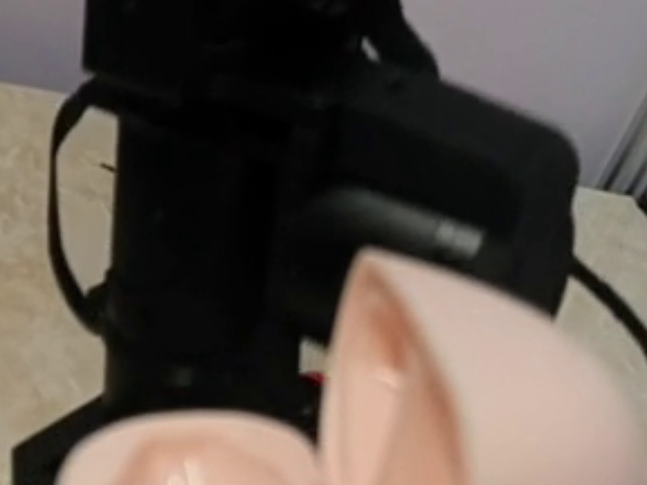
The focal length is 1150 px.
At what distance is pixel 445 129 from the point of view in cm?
26.8

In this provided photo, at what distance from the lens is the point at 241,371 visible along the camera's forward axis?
32.2 centimetres

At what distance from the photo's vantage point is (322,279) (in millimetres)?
276

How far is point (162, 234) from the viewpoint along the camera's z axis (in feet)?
0.998

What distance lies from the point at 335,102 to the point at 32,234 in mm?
409

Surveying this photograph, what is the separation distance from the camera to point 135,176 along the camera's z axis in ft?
0.997

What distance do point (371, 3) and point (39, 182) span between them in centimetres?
42.2

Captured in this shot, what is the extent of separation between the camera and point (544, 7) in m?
0.917

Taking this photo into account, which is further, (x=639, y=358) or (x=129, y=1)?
(x=639, y=358)

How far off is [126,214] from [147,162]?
1.9 cm

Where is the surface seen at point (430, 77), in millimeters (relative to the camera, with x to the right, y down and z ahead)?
(28, -43, 297)

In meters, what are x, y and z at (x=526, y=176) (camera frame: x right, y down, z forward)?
(0.046, -0.015, 0.258)

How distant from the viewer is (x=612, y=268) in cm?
87.6

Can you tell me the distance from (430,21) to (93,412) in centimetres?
61.0

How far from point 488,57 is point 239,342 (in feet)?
2.165

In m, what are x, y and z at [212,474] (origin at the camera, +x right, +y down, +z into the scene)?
(-0.009, 0.018, 0.090)

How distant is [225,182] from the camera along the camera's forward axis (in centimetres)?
29.4

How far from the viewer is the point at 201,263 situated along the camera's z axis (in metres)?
0.305
